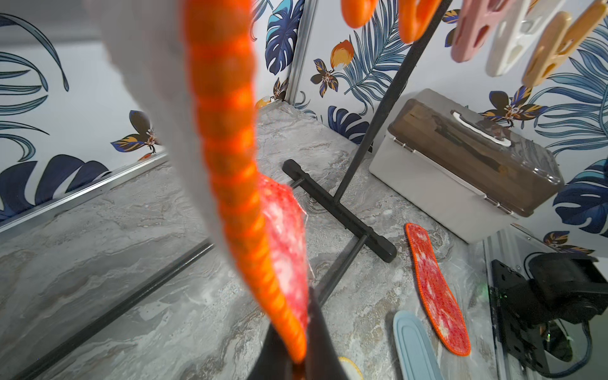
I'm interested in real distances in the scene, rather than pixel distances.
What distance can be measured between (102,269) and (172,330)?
13.4 centimetres

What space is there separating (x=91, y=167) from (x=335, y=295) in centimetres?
48.0

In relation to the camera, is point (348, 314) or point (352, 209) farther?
point (352, 209)

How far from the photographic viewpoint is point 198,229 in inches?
14.96

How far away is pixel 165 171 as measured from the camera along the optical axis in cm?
43.2

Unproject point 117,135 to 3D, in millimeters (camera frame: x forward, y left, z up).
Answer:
(385, 329, 75)

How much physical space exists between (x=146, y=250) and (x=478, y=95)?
31.13 inches

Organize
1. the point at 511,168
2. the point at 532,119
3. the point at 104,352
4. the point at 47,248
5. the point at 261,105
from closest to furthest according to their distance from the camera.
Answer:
the point at 104,352, the point at 47,248, the point at 511,168, the point at 532,119, the point at 261,105

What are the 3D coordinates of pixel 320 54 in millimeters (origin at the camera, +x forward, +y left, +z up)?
(724, -73, 400)

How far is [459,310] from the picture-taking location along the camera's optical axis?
398mm

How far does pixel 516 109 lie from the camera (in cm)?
51.4

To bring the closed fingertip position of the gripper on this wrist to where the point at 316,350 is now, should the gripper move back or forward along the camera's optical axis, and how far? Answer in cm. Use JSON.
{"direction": "back", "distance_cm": 3.5}

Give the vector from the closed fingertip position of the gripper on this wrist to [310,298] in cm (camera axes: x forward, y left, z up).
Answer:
(-1.3, -0.4, 0.7)

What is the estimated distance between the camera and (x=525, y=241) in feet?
1.967

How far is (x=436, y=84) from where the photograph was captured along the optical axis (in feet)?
1.904

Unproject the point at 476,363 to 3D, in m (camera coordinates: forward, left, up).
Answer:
(0.349, -0.290, -0.284)

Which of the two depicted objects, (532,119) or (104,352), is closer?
(104,352)

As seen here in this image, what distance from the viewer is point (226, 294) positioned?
32.2 cm

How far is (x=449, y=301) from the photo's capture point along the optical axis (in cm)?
40.6

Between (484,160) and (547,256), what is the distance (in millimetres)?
185

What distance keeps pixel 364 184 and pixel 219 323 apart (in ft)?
1.472

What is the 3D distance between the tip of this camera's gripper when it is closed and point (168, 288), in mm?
302

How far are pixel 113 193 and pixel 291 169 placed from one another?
1.149 ft

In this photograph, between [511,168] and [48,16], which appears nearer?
[48,16]

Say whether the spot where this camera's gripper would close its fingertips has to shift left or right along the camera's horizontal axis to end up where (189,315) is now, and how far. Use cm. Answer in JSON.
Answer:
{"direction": "left", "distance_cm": 15.3}

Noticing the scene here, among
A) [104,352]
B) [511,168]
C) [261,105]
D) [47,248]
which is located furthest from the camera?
[261,105]

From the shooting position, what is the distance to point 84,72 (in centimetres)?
30.5
